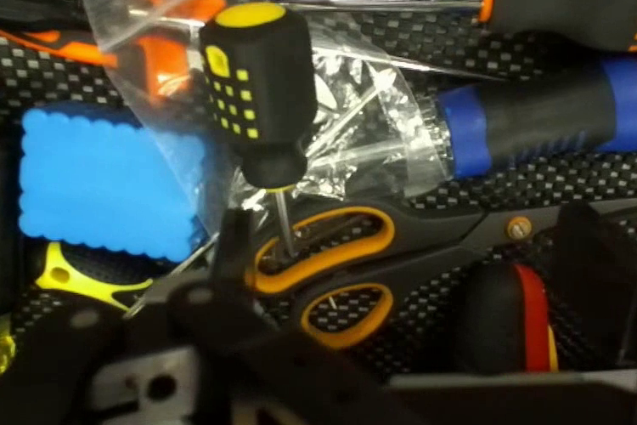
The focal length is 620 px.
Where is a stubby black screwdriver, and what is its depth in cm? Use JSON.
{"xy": [263, 89], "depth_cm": 16.9}
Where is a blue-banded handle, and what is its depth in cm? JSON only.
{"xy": [589, 115], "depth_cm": 20.5}
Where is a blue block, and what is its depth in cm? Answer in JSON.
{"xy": [108, 183], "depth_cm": 20.8}
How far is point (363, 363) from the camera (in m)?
0.287
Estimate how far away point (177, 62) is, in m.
0.198
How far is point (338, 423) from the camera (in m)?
0.079
